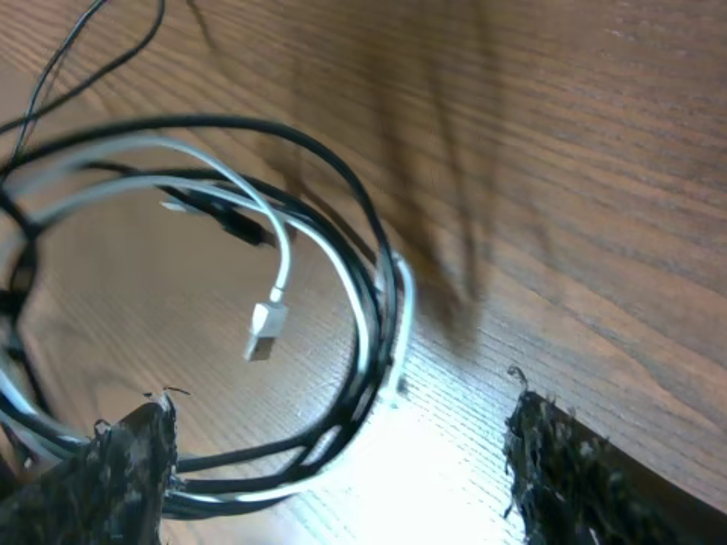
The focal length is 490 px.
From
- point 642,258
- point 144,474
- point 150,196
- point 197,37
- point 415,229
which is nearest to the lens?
point 144,474

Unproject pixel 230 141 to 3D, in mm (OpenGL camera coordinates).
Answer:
(-92, 91, -335)

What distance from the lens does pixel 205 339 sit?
34.7 cm

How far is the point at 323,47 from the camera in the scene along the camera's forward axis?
11.83 inches

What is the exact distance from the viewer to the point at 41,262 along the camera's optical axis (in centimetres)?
44.8

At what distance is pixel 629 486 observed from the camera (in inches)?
2.51

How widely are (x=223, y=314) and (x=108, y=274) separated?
135 millimetres

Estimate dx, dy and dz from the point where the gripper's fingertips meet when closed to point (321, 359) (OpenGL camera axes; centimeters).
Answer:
(-1.9, -1.9, -20.5)

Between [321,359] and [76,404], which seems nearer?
[321,359]

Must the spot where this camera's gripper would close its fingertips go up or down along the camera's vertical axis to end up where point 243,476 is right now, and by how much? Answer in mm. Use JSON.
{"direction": "down", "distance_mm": 104}

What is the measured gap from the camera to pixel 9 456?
1.570ft

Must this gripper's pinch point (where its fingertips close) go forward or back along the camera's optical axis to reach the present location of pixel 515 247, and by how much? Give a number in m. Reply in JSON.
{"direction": "forward", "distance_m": 0.153}

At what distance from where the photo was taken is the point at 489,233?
254 mm

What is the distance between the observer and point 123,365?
1.281 ft

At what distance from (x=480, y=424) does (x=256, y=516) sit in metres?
0.171

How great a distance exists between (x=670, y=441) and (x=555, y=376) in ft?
0.167

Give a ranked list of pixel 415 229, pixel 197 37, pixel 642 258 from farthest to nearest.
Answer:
1. pixel 197 37
2. pixel 415 229
3. pixel 642 258

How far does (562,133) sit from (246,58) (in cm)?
21.2

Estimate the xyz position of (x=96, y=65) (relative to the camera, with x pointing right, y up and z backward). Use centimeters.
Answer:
(-23.3, 18.1, -40.9)

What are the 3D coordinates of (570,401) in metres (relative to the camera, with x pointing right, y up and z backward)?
(0.096, -0.060, -0.236)

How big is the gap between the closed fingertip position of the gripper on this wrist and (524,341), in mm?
174

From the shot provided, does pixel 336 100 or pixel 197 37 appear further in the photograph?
pixel 197 37

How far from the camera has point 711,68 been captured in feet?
0.698

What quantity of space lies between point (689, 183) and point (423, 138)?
0.405 ft

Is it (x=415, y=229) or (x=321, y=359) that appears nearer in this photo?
(x=415, y=229)

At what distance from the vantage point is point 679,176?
0.217 metres

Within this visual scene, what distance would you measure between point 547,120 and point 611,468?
207mm
